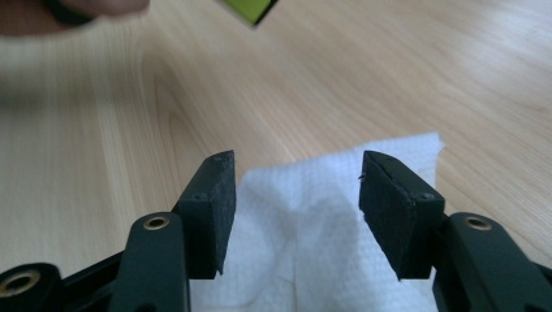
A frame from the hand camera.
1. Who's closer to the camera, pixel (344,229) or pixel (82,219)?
pixel (344,229)
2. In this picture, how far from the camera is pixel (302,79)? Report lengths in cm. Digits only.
21.6
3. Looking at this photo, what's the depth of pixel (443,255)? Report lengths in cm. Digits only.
6.6
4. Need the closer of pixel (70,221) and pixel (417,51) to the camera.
pixel (70,221)
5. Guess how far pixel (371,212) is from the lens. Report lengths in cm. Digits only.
9.3
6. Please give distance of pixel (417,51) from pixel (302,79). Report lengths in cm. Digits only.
10.7
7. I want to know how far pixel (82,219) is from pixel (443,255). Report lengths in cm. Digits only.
16.0
